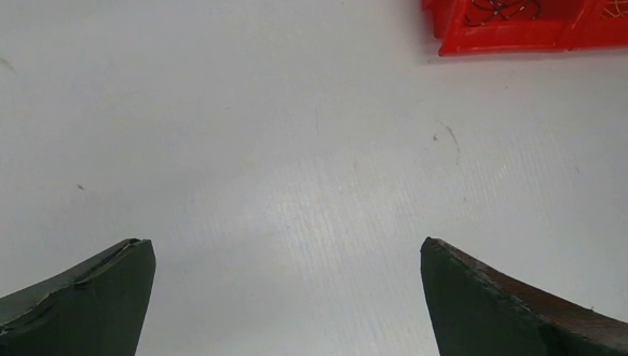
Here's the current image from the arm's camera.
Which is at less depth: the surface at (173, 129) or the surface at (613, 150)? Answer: the surface at (173, 129)
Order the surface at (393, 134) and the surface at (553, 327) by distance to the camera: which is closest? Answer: the surface at (553, 327)
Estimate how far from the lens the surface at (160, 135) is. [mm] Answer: 384 mm
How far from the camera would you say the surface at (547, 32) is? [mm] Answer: 411 mm
